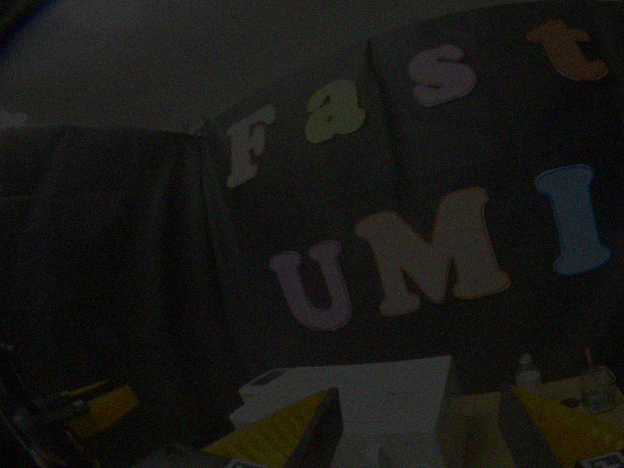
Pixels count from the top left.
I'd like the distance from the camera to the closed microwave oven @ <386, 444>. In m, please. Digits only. 0.373
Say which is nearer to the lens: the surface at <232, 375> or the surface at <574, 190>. surface at <574, 190>
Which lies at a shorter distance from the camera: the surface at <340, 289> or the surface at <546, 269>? surface at <546, 269>
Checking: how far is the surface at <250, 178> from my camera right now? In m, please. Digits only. 1.133
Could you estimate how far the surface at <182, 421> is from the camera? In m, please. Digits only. 0.921
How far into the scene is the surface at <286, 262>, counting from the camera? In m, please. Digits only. 1.026
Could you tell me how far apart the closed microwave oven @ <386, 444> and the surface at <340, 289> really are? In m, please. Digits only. 0.563
